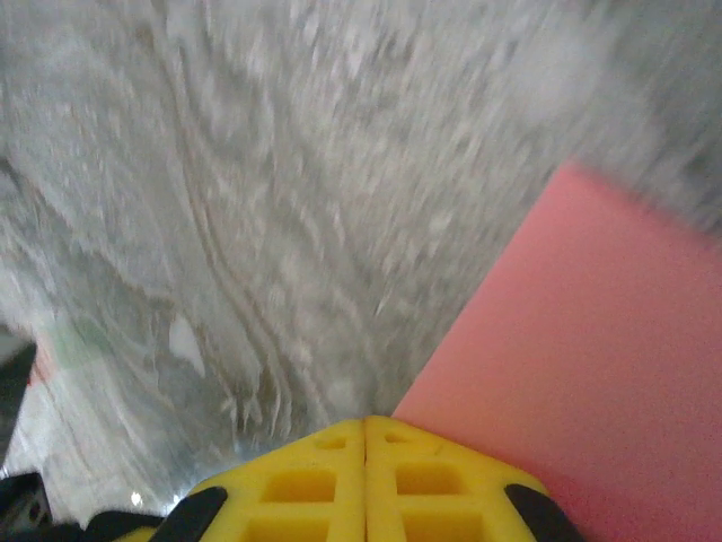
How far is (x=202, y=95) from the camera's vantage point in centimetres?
11.0

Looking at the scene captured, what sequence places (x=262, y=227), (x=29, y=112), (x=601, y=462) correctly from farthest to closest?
1. (x=29, y=112)
2. (x=262, y=227)
3. (x=601, y=462)

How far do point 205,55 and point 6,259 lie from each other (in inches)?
9.88

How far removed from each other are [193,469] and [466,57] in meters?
0.158

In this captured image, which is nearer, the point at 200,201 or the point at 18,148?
the point at 200,201

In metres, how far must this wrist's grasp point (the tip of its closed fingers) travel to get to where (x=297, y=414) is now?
0.025

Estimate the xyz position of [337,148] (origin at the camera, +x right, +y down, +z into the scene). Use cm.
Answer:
(-0.5, -2.4, 8.6)

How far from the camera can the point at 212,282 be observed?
12.4 cm

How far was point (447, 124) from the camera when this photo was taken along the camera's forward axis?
0.232 feet

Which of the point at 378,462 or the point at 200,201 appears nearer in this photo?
the point at 378,462

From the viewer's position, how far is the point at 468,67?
0.067 metres

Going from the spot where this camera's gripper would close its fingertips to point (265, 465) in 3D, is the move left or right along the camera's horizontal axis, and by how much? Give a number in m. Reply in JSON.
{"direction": "left", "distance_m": 0.017}

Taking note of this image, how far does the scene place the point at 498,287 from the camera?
0.226 feet

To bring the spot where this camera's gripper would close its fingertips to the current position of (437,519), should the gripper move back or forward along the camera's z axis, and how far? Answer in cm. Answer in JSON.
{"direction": "back", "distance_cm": 3.5}

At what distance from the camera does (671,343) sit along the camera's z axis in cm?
5.5

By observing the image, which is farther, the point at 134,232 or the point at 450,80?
the point at 134,232

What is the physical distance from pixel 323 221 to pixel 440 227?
0.091ft

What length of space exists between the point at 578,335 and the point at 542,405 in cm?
1.3

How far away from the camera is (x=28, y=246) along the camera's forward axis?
23.5 centimetres

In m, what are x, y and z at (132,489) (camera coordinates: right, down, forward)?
(-0.108, 0.102, 0.205)

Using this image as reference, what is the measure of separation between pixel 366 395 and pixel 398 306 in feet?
0.077

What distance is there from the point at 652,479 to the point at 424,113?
0.209 ft

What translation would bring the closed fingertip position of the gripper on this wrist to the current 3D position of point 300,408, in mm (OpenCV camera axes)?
(-17, -1, 17)

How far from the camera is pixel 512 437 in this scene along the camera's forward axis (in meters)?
0.072

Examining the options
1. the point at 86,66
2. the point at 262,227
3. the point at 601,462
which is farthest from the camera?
the point at 86,66

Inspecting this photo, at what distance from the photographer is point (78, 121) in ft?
0.530

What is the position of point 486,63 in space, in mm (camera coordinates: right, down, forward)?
(18, -31, 65)
